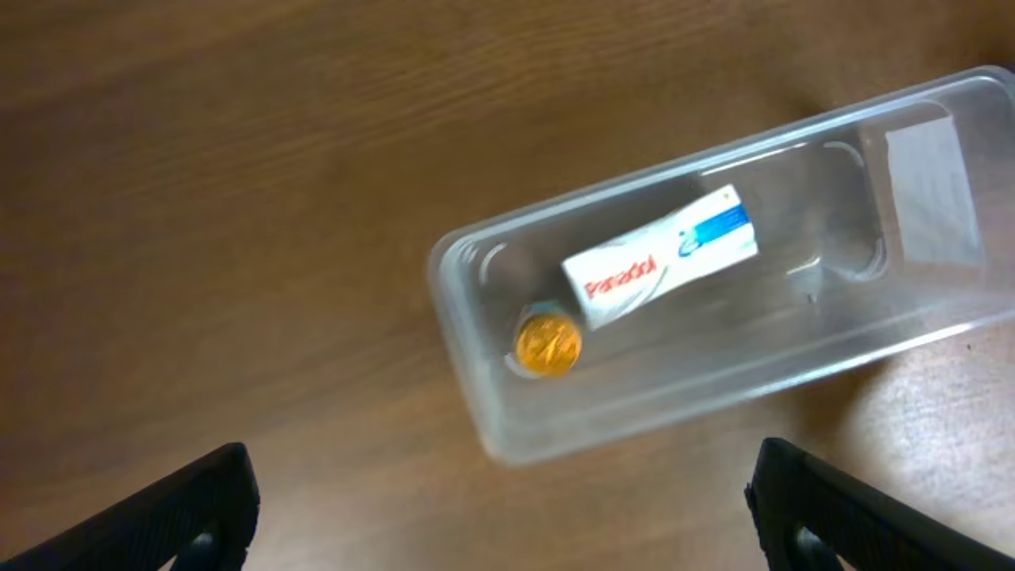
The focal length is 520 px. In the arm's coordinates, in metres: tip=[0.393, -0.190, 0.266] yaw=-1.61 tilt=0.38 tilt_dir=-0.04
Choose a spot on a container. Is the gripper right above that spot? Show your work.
Container: at (460, 324)
Going straight down, the gripper lands at: (508, 304)
Offset right in the picture ≈ -0.033 m
Offset up in the picture ≈ -0.014 m
Picture right, in the arm's axes = (cos(yaw), sin(yaw)) = (cos(-1.61), sin(-1.61)) = (-0.039, -0.999)
Picture up, in the arm's axes = (-sin(yaw), cos(yaw)) = (0.999, -0.039)
Move = offset right × picture right + offset up × picture up = -0.033 × (-0.039, -0.999) + (-0.014) × (0.999, -0.039) = (-0.013, 0.034) m
Target = tip + move = (0.393, -0.190) + (-0.013, 0.034) = (0.380, -0.156) m
Length of the move = √((-0.013)² + 0.034²) = 0.036 m
Lined up (within 0.02 m)? 0.036 ≥ 0.02, so no
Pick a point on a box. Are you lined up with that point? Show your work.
Box: at (658, 259)
Going straight down, the gripper lands at: (508, 304)
Offset right in the picture ≈ 0.096 m
Offset up in the picture ≈ 0.034 m
Picture right, in the arm's axes = (cos(yaw), sin(yaw)) = (cos(-1.61), sin(-1.61)) = (-0.039, -0.999)
Picture up, in the arm's axes = (-sin(yaw), cos(yaw)) = (0.999, -0.039)
Move = offset right × picture right + offset up × picture up = 0.096 × (-0.039, -0.999) + 0.034 × (0.999, -0.039) = (0.030, -0.097) m
Target = tip + move = (0.393, -0.190) + (0.030, -0.097) = (0.423, -0.287) m
Length of the move = √(0.030² + (-0.097)²) = 0.102 m
Lined up (within 0.02 m)? 0.102 ≥ 0.02, so no
